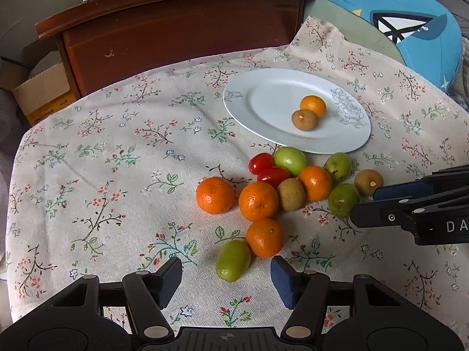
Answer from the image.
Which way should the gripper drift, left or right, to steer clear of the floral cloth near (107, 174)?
right
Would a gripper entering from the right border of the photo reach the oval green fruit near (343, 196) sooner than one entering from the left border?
yes
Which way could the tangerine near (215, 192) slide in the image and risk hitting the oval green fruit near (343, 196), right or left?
right
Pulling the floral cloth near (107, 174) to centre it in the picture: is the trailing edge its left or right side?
left
